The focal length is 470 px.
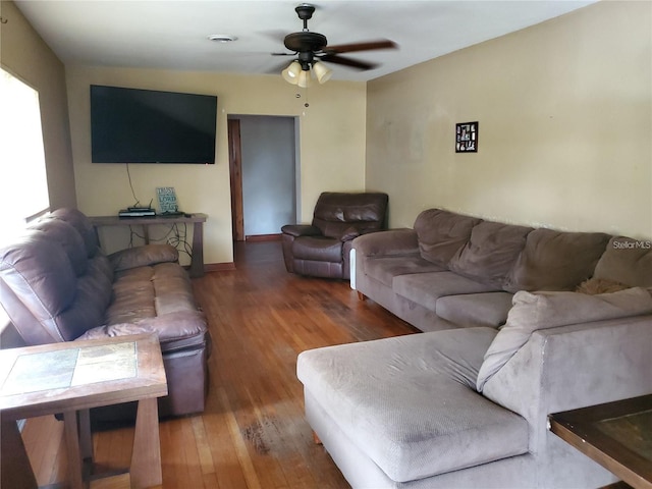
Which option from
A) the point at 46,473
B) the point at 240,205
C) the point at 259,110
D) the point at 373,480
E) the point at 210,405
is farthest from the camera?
the point at 240,205

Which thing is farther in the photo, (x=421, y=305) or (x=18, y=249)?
(x=421, y=305)

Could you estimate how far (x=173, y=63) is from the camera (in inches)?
196

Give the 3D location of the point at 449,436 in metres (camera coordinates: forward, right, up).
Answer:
(1.58, 0.41, -0.64)

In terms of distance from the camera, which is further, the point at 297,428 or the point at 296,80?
the point at 296,80

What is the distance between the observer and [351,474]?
1.87m

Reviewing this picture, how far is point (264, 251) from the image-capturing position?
7.14m

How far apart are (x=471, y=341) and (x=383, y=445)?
3.27 feet

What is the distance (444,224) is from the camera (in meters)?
4.30

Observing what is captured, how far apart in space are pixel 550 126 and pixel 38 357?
346cm

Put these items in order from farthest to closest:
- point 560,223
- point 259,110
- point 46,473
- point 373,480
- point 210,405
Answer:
1. point 259,110
2. point 560,223
3. point 210,405
4. point 46,473
5. point 373,480

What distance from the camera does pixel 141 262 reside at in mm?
3984

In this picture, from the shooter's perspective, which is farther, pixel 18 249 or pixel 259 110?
pixel 259 110

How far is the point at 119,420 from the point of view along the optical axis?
2.43 m

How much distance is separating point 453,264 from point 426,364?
1936mm

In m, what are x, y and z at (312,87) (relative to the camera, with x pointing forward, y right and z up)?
(5.94, -0.17, 1.97)

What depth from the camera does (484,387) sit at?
1.89 m

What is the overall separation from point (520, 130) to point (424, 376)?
2514 mm

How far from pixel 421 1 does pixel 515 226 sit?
1.76 meters

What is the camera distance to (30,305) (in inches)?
84.0

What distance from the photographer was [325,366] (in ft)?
6.90

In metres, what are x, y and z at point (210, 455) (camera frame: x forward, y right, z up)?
(2.21, -0.54, -0.99)

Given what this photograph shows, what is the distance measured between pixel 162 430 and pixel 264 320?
1711mm
